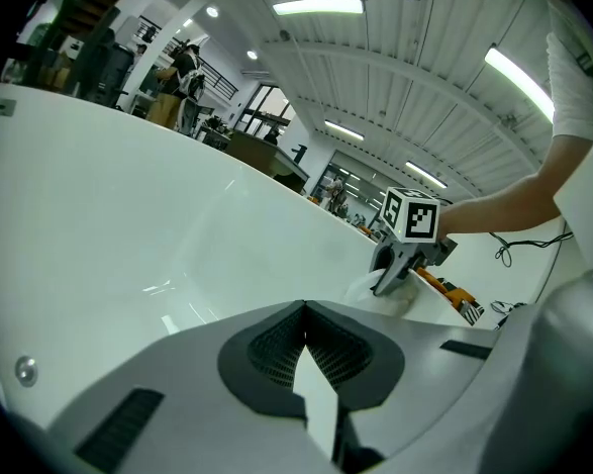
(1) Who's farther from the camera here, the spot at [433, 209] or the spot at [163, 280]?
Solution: spot at [163, 280]
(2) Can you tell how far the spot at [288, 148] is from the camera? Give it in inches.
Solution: 193.8
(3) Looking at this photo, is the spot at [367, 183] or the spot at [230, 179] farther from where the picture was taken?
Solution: spot at [367, 183]
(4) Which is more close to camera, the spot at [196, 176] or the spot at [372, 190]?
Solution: spot at [196, 176]
